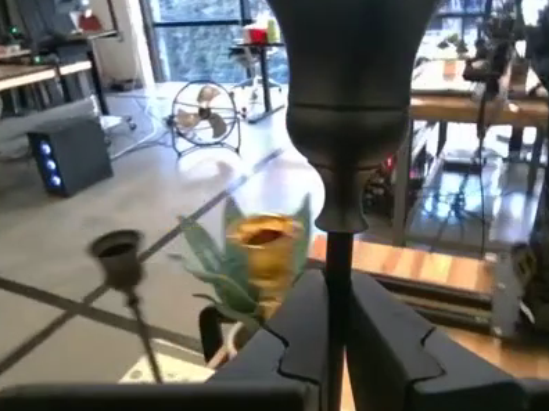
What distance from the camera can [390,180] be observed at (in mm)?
2553

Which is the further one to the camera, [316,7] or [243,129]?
[243,129]

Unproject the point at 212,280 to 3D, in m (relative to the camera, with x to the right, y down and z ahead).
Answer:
(-0.064, 0.079, 0.476)

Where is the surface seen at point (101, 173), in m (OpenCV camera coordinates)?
(-1.417, -0.261, 3.774)

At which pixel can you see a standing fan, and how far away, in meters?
(207, 108), 4.157 meters

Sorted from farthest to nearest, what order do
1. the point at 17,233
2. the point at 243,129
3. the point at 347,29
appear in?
the point at 243,129 > the point at 17,233 > the point at 347,29

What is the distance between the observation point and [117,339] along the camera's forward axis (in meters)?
2.046

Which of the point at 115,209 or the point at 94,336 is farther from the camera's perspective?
the point at 115,209

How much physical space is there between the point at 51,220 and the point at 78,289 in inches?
40.90

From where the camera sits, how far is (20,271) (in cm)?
265.1

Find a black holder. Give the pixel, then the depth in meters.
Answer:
(351, 90), 0.081 meters

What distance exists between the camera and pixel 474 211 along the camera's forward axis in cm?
252.4

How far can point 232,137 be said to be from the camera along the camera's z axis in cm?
453.1

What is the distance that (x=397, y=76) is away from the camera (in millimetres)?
82

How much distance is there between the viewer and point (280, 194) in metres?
3.274

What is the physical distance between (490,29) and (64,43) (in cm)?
344.7

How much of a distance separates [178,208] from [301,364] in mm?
3259

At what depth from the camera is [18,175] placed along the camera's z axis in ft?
13.031

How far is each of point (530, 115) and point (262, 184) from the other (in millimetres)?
2116
